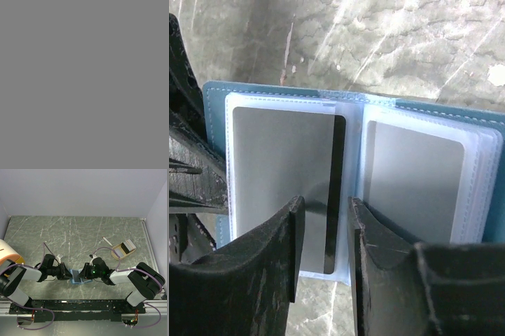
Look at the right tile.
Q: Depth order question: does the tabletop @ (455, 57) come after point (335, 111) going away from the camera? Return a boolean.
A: False
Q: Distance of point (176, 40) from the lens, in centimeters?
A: 17.3 centimeters.
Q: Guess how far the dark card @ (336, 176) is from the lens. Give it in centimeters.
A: 14.2 centimeters.
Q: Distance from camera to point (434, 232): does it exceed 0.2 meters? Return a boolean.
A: False
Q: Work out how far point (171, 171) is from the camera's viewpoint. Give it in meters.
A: 0.154 meters.
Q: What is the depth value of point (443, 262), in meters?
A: 0.033 meters.
